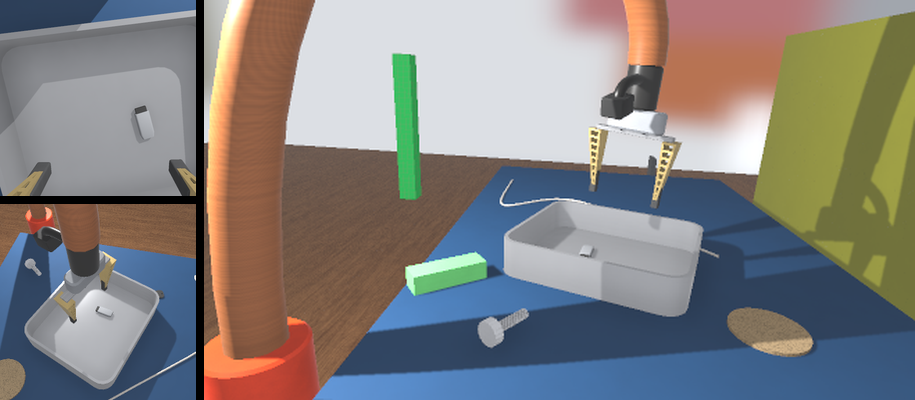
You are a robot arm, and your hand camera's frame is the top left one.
Q: Guess how far the bin at pixel (97, 96) is from the lens. Measure in cm. Use a full sentence.
A: The camera is separated from the bin at pixel (97, 96) by 23cm.
Q: Distance between the plug at pixel (144, 122) and the surface at (66, 191) please
Measure in cm. Use a full sentence.
A: The actual distance between the plug at pixel (144, 122) and the surface at (66, 191) is close to 14cm.
Q: Checking: how far is the surface at (121, 47) from my camera right now? Measure in cm. Use a full sentence.
A: The estimated depth of the surface at (121, 47) from the camera is 22cm.
Q: how far the surface at (49, 154) from the bin at pixel (97, 96)
Measure in cm. Use a full sentence.
A: The estimated distance from the bin at pixel (97, 96) to the surface at (49, 154) is 10cm.
